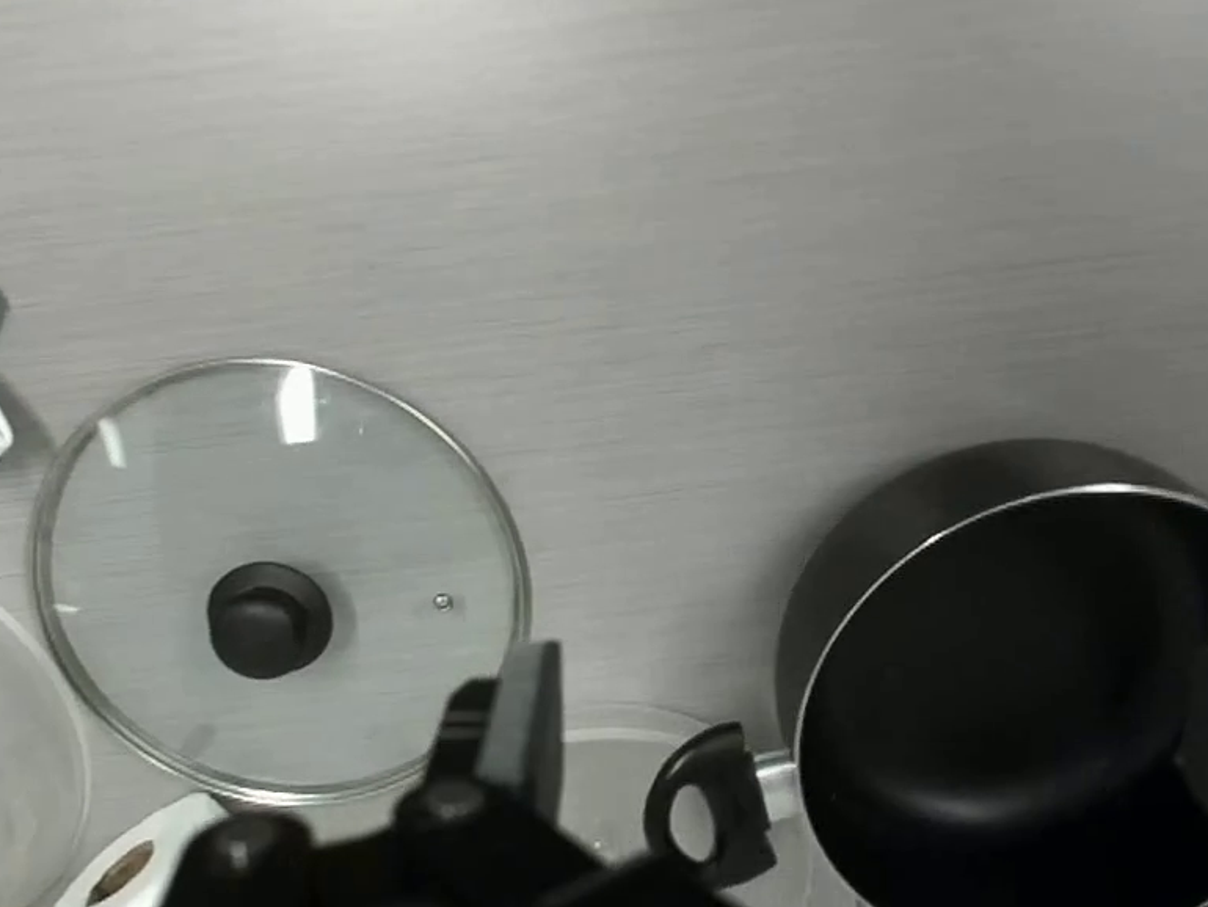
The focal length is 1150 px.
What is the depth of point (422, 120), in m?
0.508
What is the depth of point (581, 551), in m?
0.585
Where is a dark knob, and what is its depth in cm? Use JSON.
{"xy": [267, 603], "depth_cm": 52.9}
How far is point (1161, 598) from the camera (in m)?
0.577
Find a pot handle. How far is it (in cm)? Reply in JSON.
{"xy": [706, 763], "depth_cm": 51.3}
